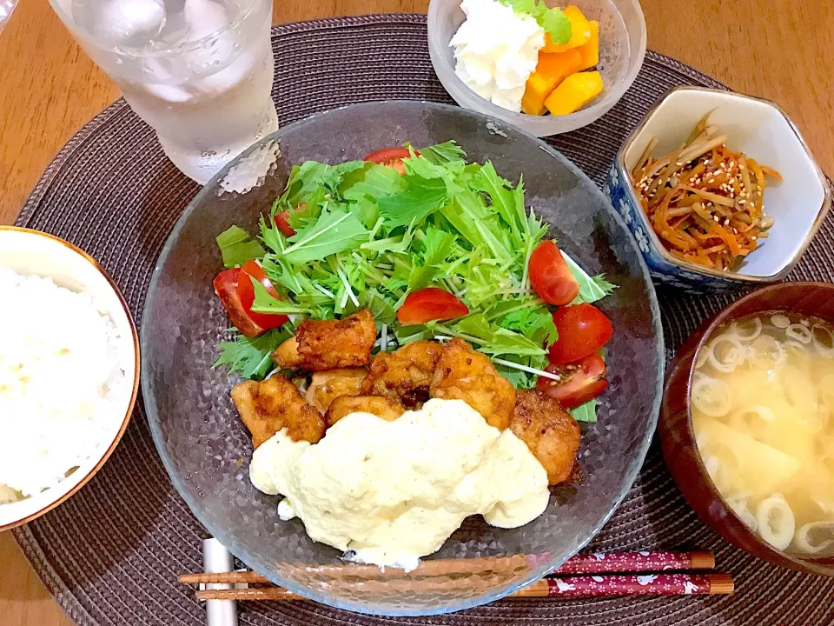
What size is the fried chicken piece at column 329, row 343 along its longest edge in cm? Digits only.

4.5

What size is the wooden chopsticks at column 552, row 586 along its longest edge in cm? Digits only.

24.1

What size is the sliced green onion in soup at column 776, row 521 along its longest edge in cm? Digits only.

2.3

